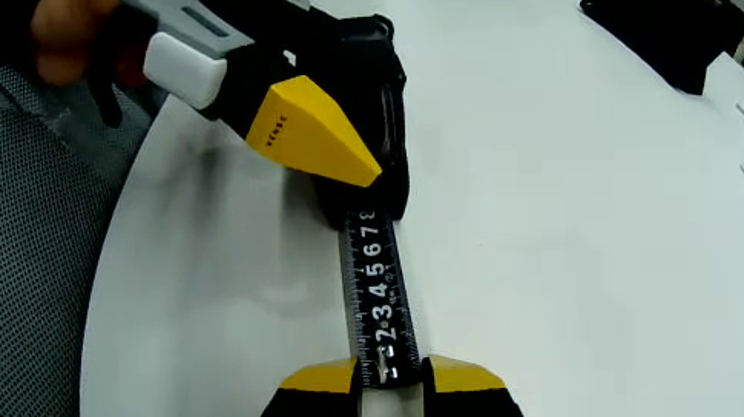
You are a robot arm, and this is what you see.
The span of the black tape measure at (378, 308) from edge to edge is 24 millimetres.
